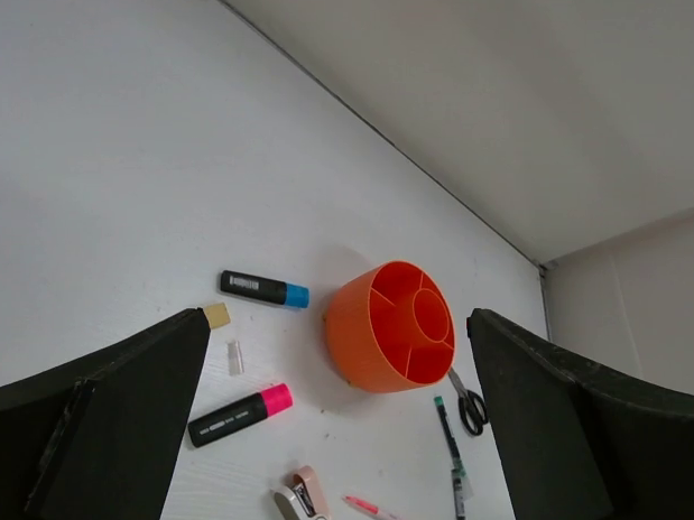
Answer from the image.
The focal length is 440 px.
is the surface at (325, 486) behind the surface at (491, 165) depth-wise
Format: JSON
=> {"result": false}
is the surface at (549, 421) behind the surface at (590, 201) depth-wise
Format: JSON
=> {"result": false}
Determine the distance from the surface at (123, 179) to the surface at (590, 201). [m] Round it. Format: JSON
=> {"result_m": 0.83}
